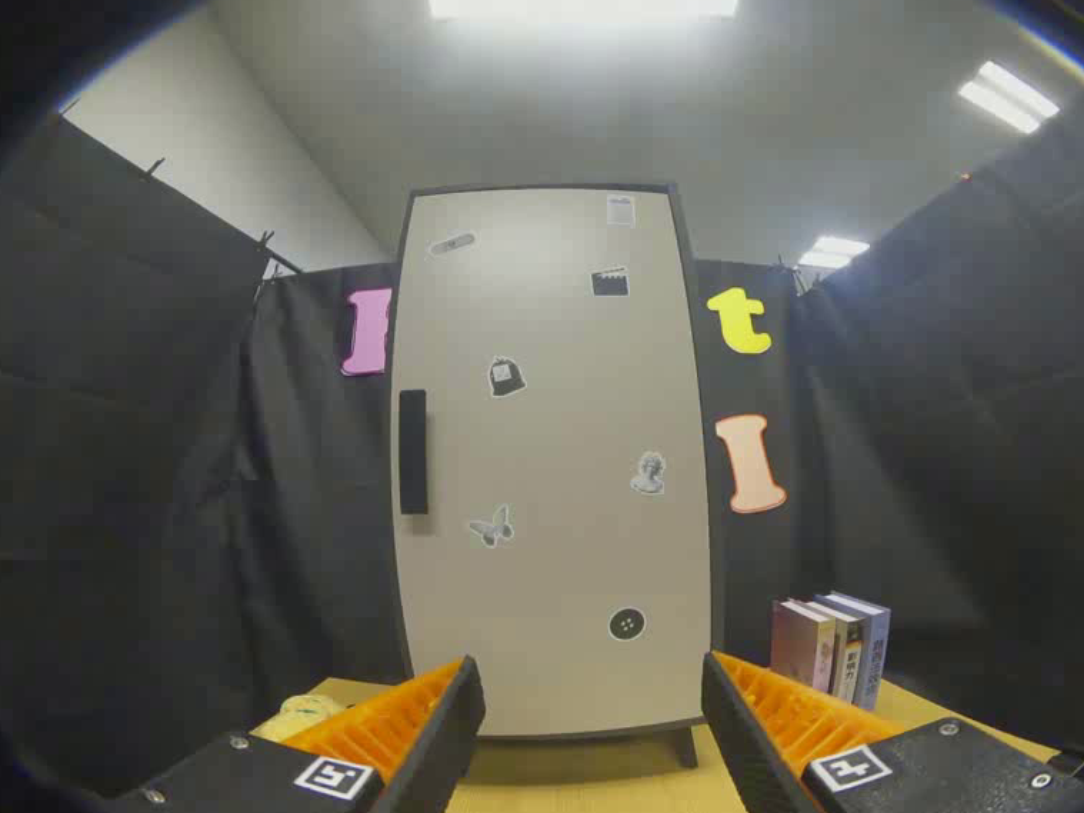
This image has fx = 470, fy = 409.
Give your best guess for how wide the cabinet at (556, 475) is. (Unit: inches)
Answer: Close to 13.3 in.
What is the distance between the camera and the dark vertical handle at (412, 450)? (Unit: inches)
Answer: That's 18.5 in.
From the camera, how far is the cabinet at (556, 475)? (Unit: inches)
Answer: 19.4 in.
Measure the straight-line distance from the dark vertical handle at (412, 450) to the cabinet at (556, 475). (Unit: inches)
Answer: roughly 6.2 in
